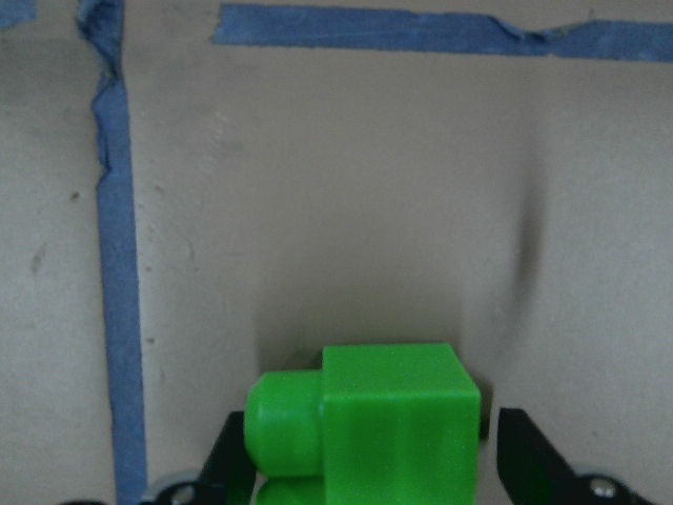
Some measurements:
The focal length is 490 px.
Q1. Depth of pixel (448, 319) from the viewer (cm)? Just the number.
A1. 14.4

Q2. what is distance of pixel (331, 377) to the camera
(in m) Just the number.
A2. 0.125

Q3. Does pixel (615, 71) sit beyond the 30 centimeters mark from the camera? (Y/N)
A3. N.

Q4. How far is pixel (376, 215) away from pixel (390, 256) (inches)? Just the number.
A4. 0.5

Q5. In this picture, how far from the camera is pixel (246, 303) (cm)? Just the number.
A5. 14.2

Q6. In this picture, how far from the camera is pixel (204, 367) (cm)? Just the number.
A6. 14.6

